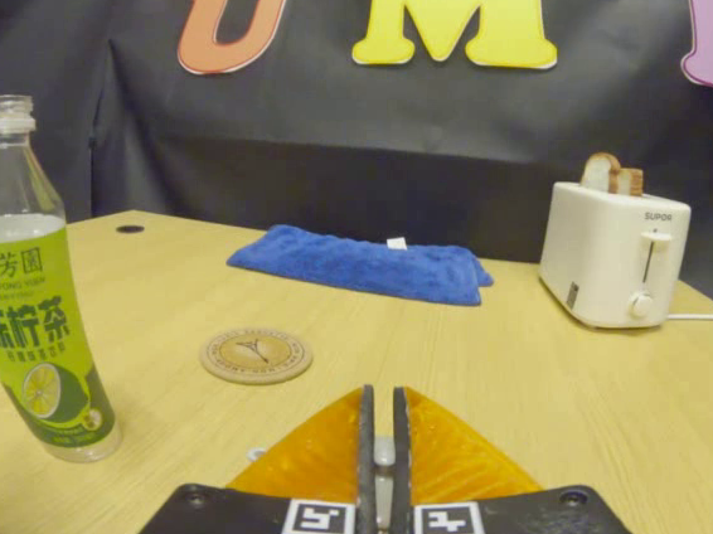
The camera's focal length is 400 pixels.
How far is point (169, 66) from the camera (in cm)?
77.1
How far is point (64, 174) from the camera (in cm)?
76.8
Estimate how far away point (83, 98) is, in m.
0.771
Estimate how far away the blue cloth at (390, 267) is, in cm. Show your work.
Real span ≈ 36.5 cm
Opposite edges: (241, 249), (491, 280)
Span in pixels = √((491 - 241)² + (280 - 249)²) = 252 px
Distance = focal length · real span / span in pixels = 400 · 36.5 / 252 = 57.9 cm
